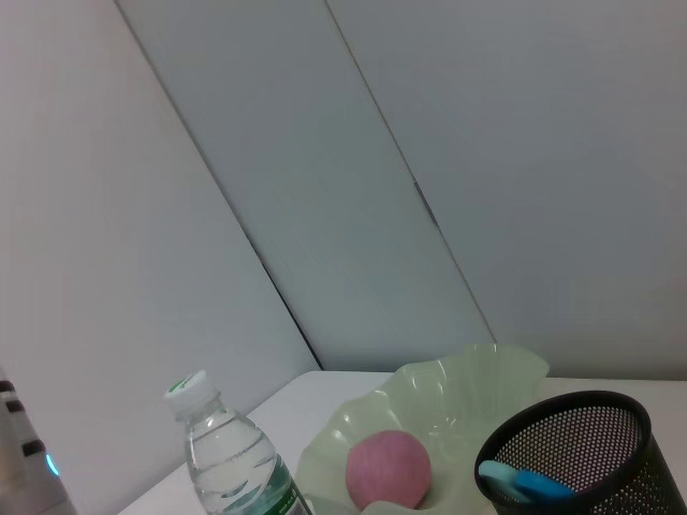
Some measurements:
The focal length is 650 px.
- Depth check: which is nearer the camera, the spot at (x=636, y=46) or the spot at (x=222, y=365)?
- the spot at (x=636, y=46)
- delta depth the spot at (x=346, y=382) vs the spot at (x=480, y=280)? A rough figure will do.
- 9 inches
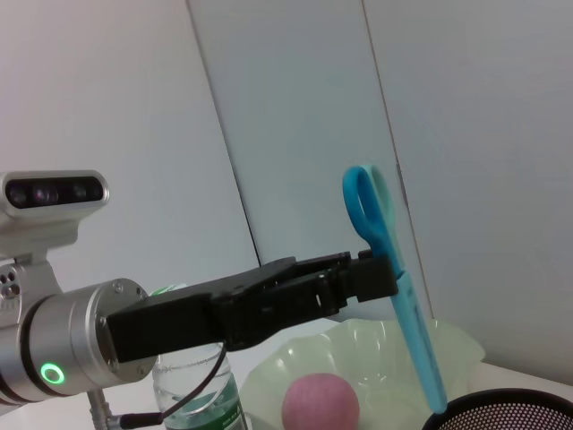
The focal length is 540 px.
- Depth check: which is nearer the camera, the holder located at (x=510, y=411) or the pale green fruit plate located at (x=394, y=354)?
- the holder
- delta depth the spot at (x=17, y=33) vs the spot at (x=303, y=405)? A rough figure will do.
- 11 inches
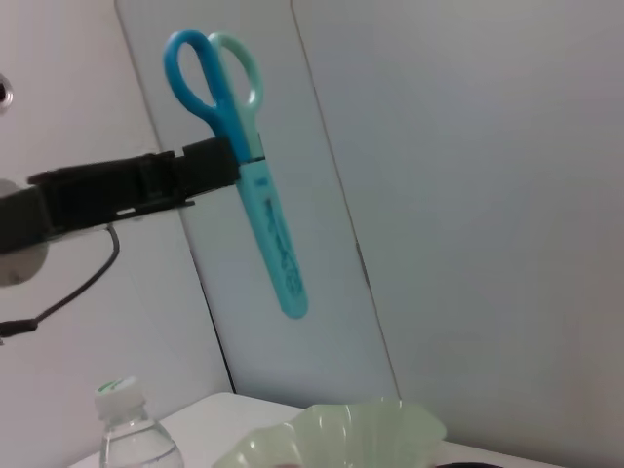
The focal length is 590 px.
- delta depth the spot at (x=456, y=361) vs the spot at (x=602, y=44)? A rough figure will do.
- 7 inches
